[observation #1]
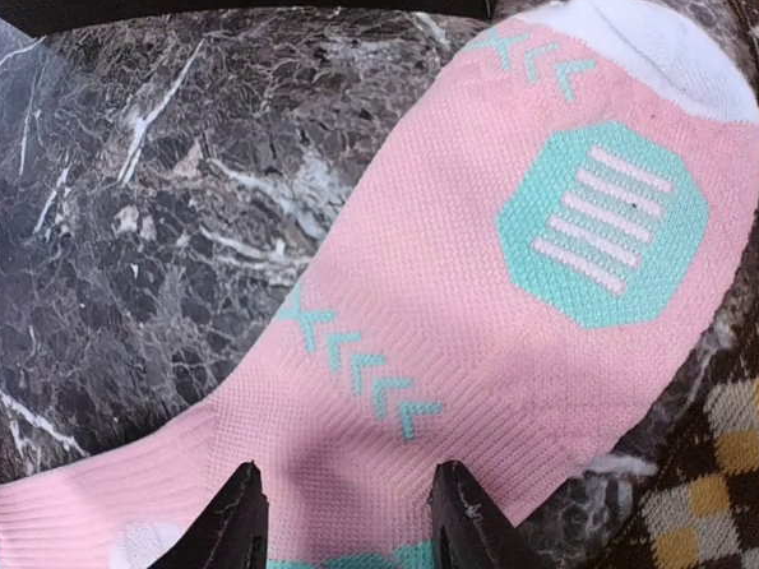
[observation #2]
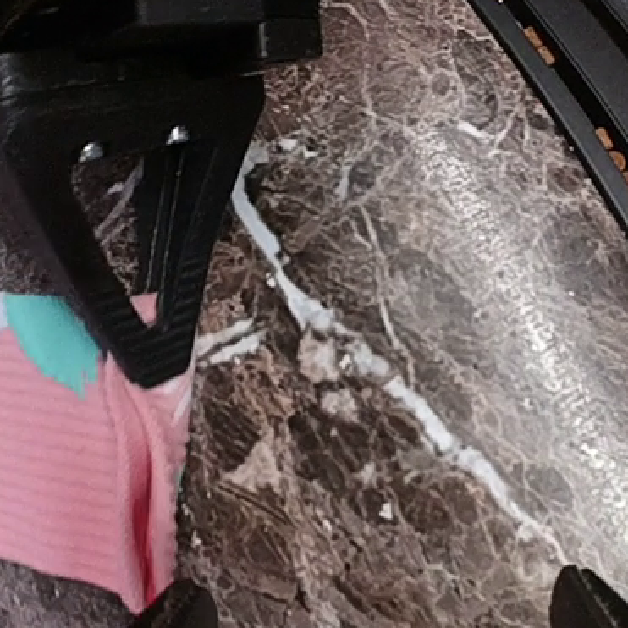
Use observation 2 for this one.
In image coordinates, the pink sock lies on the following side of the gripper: left.
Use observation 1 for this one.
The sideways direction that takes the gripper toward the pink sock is right.
